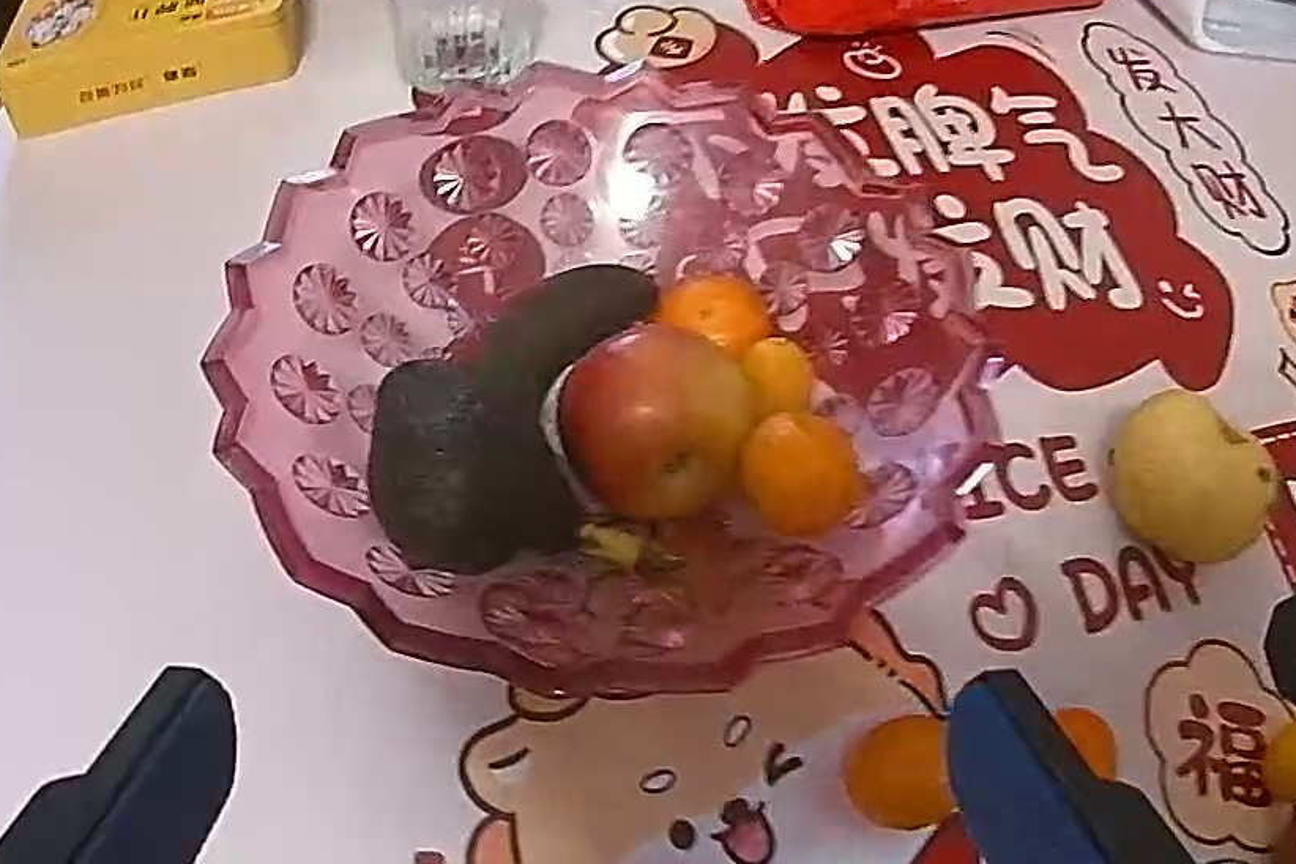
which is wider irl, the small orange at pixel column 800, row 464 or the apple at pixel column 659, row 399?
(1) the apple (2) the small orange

1

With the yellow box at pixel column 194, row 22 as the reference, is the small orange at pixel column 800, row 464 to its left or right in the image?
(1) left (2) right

2

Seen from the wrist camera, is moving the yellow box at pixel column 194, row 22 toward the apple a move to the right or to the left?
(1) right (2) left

1

